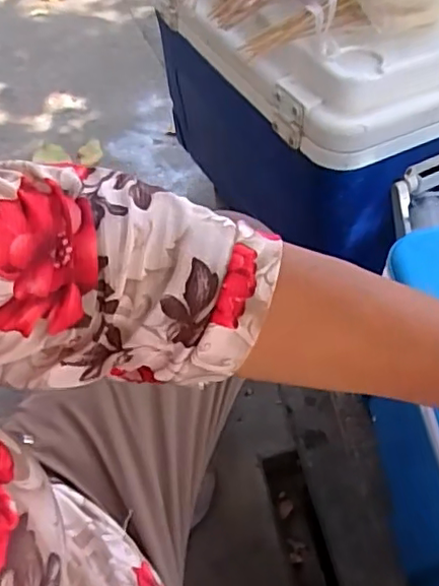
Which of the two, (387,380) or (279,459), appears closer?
(387,380)

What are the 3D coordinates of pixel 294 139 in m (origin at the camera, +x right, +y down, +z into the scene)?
(0.087, -0.176, 0.694)

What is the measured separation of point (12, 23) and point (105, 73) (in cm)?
32.6

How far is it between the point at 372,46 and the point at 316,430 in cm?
50.9

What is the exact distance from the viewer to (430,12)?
2.157 feet

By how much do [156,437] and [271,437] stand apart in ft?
1.554

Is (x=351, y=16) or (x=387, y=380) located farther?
(x=351, y=16)

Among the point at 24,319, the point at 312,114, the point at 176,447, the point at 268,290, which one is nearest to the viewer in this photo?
the point at 24,319

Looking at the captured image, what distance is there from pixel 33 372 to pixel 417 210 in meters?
0.594

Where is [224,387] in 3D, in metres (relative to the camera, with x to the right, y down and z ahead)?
(0.006, 0.084, 0.549)

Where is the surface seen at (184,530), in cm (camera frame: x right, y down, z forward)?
(-2.7, 18.8, 49.6)

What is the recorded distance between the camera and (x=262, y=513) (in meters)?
0.884

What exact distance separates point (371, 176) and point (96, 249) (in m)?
0.498

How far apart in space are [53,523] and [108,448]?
0.232 metres

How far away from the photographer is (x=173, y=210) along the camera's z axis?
11.08 inches

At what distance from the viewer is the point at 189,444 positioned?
19.97 inches

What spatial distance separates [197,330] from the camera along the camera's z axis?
28.2 centimetres

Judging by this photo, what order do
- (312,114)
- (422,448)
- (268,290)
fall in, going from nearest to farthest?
(268,290), (312,114), (422,448)

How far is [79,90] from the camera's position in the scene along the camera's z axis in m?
1.633

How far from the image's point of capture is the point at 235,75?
0.730 metres

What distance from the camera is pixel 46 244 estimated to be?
0.817ft

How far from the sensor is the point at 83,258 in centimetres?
26.0

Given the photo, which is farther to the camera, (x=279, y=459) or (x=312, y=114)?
(x=279, y=459)
